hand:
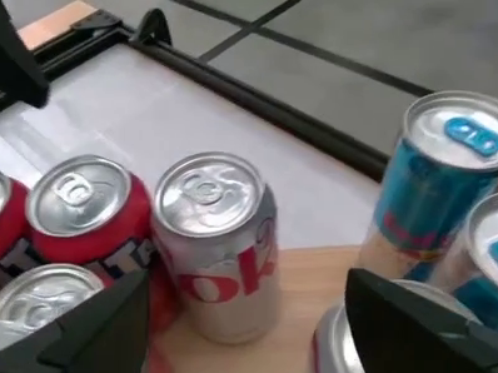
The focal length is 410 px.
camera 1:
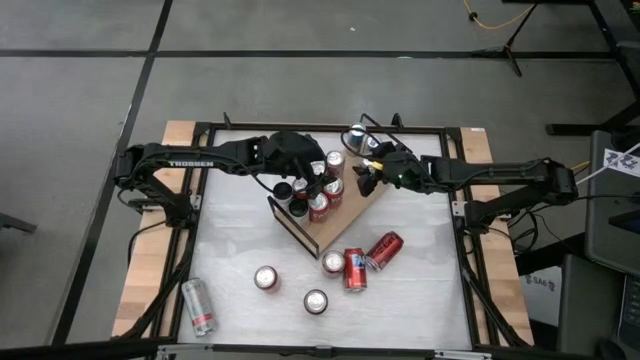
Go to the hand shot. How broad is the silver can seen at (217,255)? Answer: 6.0 cm
